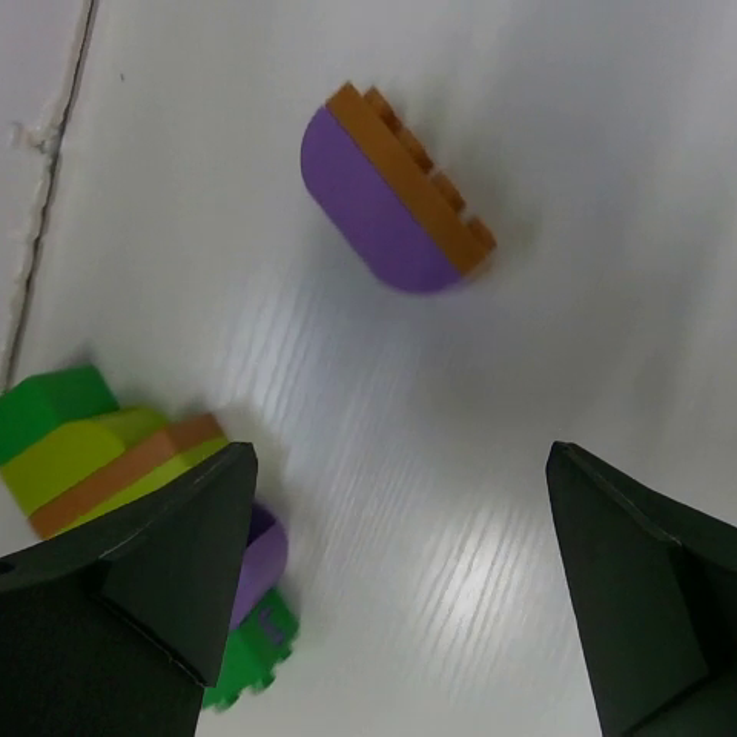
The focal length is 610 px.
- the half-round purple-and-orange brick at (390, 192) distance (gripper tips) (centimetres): 7
